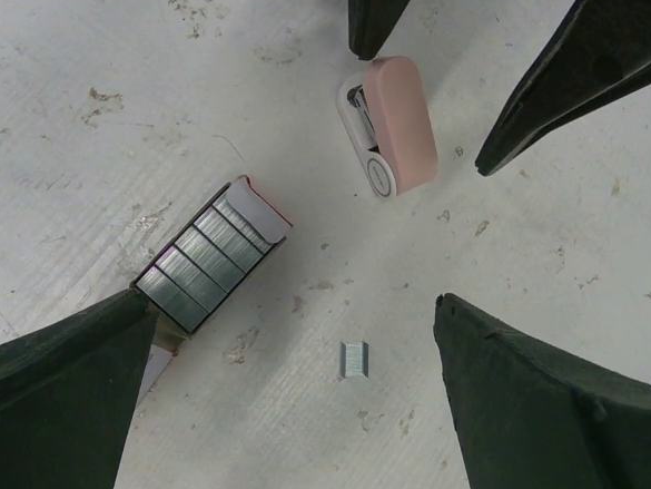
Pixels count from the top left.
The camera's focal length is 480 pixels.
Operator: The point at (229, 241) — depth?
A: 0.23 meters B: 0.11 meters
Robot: A: 0.23 meters
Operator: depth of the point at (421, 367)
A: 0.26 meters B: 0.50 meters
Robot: A: 0.26 meters
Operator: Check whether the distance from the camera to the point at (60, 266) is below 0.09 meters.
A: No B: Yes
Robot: A: No
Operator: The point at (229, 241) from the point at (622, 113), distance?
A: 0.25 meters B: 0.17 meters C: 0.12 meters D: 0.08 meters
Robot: A: 0.25 meters
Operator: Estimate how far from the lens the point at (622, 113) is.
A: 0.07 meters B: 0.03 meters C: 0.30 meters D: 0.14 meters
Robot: C: 0.30 meters
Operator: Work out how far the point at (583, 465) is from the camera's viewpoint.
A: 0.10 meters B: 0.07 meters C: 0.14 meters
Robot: B: 0.07 meters
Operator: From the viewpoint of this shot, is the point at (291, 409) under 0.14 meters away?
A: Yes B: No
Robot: B: No
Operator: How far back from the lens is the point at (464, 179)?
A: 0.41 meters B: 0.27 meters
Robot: B: 0.27 meters
